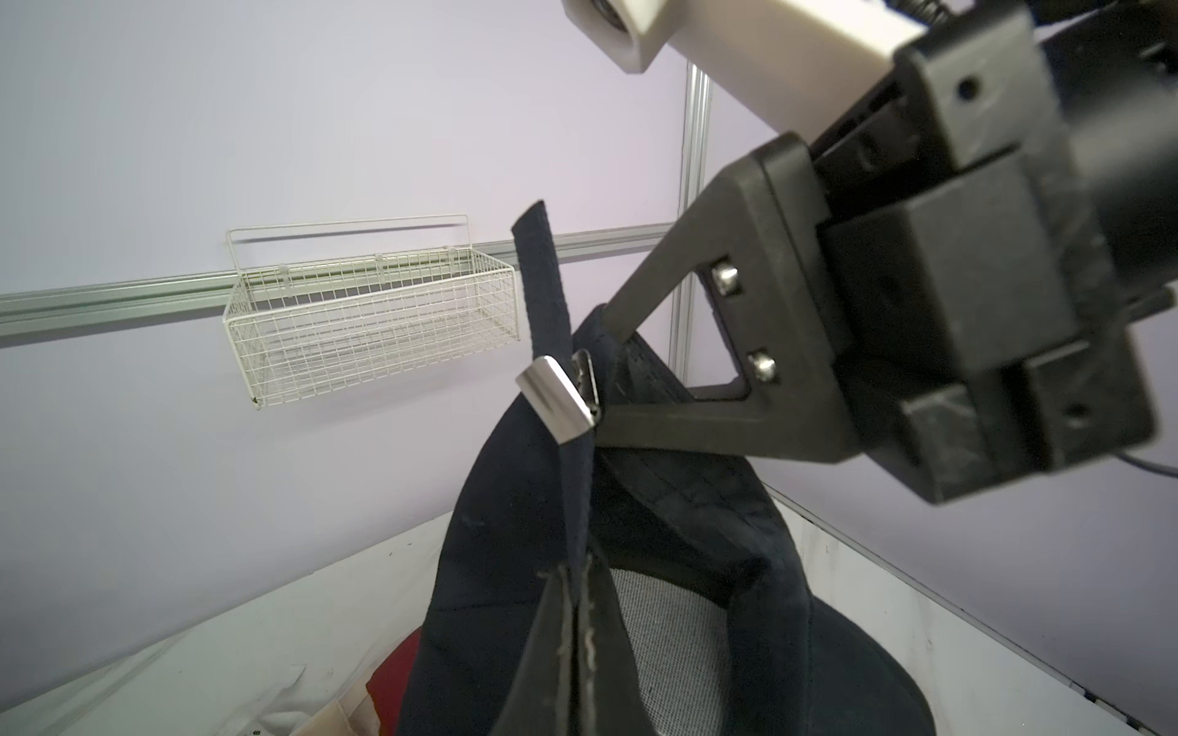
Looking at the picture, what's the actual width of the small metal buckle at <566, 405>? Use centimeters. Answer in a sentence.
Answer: It's about 2 cm across.
